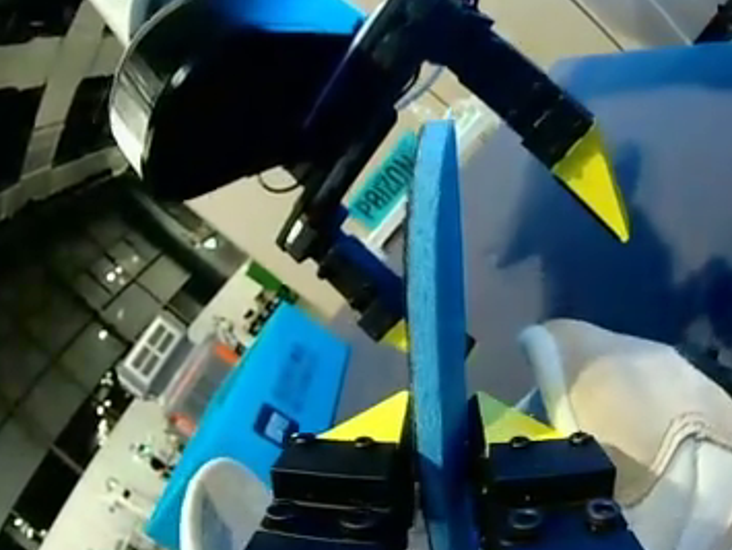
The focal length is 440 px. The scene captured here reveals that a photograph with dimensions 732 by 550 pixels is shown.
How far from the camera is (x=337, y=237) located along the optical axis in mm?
193

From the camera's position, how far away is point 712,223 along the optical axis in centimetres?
19.5

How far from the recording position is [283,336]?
2.176ft

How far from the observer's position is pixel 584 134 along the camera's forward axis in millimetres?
116

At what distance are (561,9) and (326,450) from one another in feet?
6.965

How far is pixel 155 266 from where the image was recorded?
712.7 centimetres

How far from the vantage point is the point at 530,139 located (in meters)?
0.125

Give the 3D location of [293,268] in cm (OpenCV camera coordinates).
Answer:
(-46.2, -3.4, 276.1)

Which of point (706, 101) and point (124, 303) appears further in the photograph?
point (124, 303)

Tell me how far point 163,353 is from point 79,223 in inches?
210.66

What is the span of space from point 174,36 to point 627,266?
0.281 metres

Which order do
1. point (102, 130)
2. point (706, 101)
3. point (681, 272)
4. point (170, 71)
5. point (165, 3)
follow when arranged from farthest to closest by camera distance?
point (102, 130) → point (706, 101) → point (681, 272) → point (165, 3) → point (170, 71)

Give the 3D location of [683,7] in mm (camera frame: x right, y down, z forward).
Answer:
(1542, -1331, 1432)

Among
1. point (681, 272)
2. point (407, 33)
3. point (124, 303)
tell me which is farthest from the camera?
point (124, 303)

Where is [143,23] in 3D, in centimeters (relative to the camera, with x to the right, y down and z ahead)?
(-10.4, -10.4, 15.1)

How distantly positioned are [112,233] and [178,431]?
17.744ft

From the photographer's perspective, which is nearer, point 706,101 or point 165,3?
point 165,3

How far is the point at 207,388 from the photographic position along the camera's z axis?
3013mm

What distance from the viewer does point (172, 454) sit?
7377mm

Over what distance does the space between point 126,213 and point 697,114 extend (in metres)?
8.311

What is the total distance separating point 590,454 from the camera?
0.073 m

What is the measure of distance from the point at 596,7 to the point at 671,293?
2033mm

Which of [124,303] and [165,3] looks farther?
[124,303]
